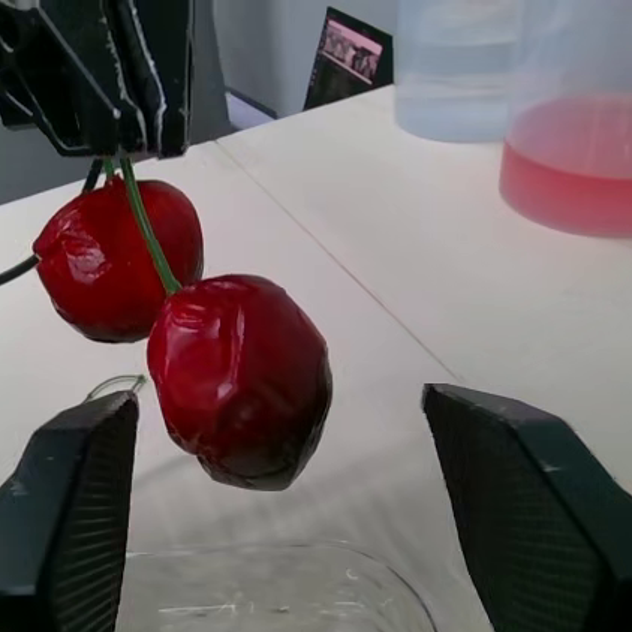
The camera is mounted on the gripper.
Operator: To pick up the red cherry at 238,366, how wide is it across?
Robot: 27 mm.
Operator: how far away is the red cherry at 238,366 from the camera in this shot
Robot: 82 mm.
